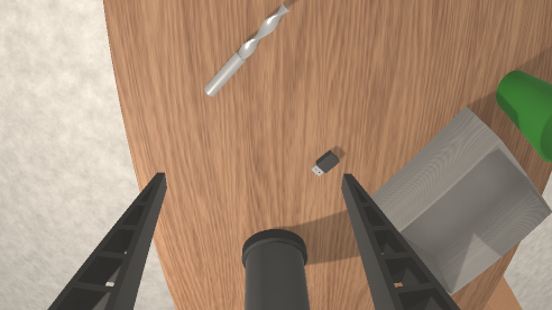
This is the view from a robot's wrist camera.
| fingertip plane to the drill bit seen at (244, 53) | 20.8cm |
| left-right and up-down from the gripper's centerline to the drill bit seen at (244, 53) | left by 1.1cm; up by 0.6cm |
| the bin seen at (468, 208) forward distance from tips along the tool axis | 22.0cm |
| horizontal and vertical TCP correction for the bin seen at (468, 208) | right by 30.6cm; down by 22.0cm |
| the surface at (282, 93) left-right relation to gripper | right |
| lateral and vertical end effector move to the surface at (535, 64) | right by 35.2cm; up by 0.0cm |
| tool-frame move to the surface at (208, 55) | left by 4.8cm; up by 0.2cm; forward by 21.7cm |
